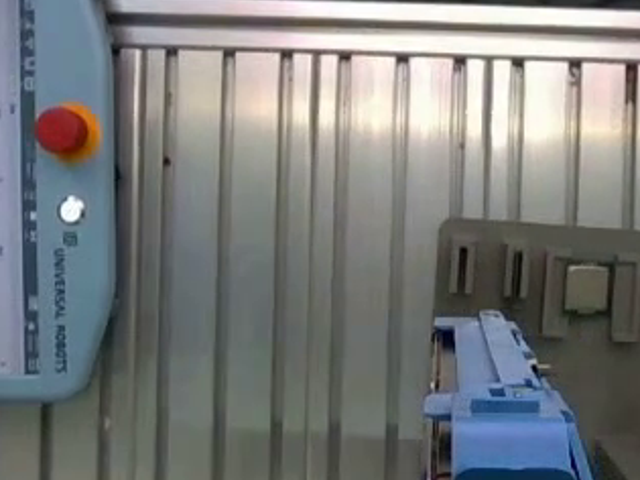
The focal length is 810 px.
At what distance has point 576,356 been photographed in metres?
0.534

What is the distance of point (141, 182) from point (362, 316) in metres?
0.179

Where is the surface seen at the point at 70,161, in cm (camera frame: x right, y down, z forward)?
(-15.8, -5.1, 54.6)

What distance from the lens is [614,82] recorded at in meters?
0.533

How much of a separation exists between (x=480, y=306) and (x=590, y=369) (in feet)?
0.286

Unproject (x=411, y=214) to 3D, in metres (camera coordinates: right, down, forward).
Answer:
(0.064, -0.018, 0.556)

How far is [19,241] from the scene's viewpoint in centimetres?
55.6

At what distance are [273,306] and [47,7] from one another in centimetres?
24.3

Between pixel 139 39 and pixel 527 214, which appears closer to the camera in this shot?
pixel 527 214

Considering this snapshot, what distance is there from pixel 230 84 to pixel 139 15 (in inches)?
3.13

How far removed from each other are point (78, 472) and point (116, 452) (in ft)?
0.100

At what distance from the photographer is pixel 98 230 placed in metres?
0.544

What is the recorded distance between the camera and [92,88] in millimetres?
542

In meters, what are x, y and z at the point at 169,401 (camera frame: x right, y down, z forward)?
(-0.102, 0.112, 0.583)

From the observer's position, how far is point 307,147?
565mm

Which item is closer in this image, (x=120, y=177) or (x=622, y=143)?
(x=622, y=143)

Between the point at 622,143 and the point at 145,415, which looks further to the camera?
the point at 145,415

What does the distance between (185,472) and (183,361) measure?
7.8 centimetres

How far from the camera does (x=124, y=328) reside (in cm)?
58.6

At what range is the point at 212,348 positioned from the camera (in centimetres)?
57.7

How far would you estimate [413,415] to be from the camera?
0.560 metres
